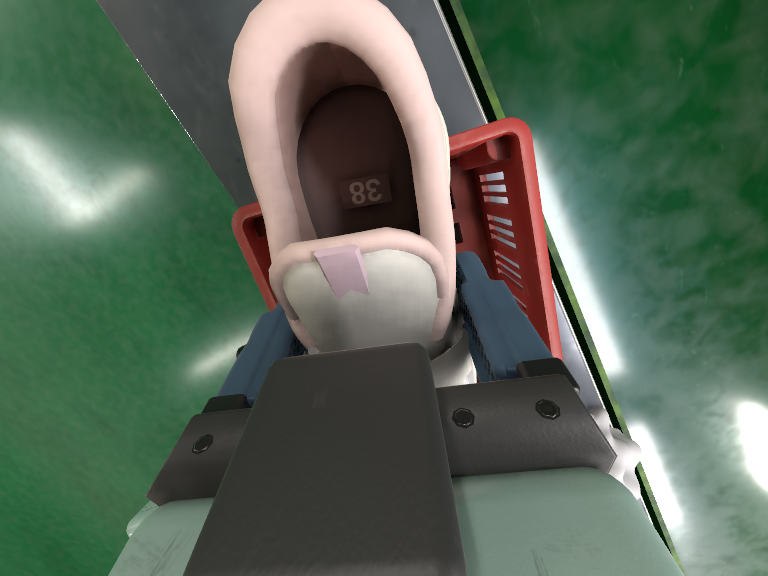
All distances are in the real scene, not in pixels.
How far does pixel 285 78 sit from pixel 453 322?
0.381 ft

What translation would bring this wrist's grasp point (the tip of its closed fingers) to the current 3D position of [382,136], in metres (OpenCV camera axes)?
(0.000, -0.075, -0.012)

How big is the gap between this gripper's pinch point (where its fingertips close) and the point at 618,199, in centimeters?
37.9

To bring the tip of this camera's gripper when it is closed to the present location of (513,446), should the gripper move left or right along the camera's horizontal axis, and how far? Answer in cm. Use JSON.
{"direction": "right", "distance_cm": 2.6}

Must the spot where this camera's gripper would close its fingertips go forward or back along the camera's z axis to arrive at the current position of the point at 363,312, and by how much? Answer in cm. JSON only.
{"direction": "back", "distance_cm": 7.8}

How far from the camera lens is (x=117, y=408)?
1.46 metres

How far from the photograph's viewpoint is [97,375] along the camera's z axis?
1397mm

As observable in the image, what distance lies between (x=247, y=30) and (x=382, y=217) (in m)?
0.10

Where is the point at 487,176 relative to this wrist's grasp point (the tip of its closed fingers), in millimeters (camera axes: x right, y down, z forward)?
(125, -133, 196)

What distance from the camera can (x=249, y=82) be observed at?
0.250 feet

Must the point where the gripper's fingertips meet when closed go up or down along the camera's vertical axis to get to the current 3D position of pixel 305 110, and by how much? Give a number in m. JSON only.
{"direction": "up", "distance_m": 0.083}

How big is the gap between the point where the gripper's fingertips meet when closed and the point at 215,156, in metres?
0.33

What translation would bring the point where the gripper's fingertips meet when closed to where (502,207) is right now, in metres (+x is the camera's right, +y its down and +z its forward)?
(0.112, -0.075, 0.119)

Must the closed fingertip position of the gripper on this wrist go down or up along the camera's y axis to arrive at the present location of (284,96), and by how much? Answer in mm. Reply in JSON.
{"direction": "up", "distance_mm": 74}

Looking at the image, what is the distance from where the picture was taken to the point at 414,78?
0.08m

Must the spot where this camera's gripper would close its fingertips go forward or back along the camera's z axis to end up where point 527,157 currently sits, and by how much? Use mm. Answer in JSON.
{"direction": "forward", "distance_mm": 52}

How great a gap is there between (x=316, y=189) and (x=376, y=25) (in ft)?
0.30

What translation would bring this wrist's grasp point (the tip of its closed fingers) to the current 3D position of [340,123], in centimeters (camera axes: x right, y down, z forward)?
(-2.1, -8.0, -1.3)

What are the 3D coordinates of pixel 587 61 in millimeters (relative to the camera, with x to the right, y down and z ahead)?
(225, -250, 326)

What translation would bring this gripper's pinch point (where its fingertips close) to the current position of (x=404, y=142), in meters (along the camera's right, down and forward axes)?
(0.010, -0.072, -0.011)
